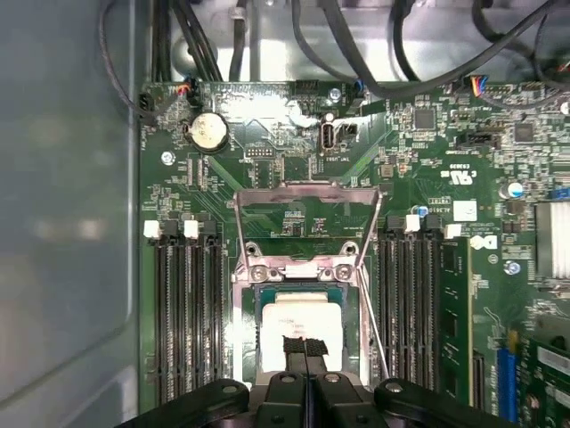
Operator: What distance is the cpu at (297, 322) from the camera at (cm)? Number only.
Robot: 19.0
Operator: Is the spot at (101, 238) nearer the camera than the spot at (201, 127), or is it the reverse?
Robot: spot at (101, 238)
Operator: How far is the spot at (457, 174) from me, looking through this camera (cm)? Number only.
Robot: 20.2
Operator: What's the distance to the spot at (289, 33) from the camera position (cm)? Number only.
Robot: 21.7
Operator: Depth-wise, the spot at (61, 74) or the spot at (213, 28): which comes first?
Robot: spot at (61, 74)
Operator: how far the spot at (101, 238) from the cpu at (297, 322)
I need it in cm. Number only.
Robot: 10.7
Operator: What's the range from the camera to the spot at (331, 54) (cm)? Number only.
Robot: 21.6
